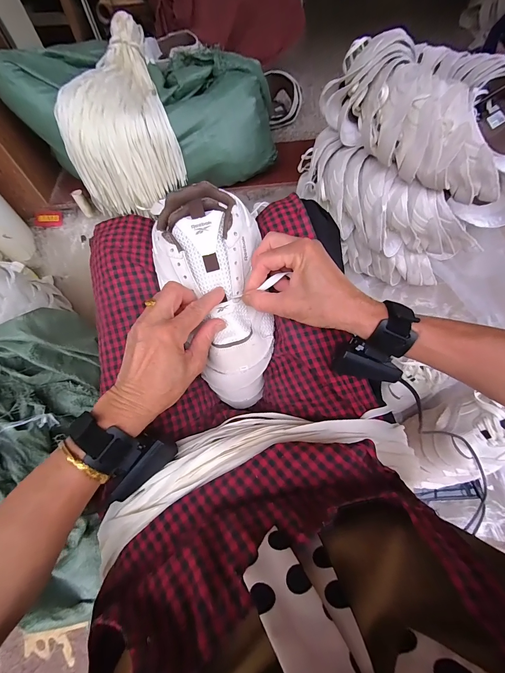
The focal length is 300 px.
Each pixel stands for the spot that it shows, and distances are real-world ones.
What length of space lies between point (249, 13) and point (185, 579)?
4.466 ft

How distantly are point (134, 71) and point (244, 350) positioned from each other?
87.0cm

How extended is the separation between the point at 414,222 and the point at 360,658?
28.17 inches

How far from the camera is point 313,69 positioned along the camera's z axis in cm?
120.0

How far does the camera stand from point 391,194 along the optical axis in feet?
2.043

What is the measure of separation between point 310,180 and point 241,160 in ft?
0.709

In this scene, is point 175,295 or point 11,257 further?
point 11,257

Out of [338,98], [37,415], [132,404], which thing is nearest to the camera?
[132,404]

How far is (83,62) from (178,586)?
113.1 centimetres

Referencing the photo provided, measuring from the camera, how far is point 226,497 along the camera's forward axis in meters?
0.260

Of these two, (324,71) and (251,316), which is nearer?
(251,316)

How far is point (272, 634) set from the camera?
153 millimetres

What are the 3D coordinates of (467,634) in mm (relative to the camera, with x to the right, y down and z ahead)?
(105, 146, 145)

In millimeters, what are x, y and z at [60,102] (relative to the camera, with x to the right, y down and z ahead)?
(-442, -538, 679)

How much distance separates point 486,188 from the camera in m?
0.575

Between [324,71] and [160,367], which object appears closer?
[160,367]

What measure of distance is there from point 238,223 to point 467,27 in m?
1.748

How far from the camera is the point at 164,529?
0.258m

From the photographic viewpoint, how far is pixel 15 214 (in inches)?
34.36

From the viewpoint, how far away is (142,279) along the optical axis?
0.353 metres

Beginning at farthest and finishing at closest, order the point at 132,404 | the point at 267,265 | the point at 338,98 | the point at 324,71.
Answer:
the point at 324,71 → the point at 338,98 → the point at 267,265 → the point at 132,404

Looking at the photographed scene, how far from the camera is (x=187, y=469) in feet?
0.967

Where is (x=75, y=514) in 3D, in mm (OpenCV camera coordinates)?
(-149, 149, 247)
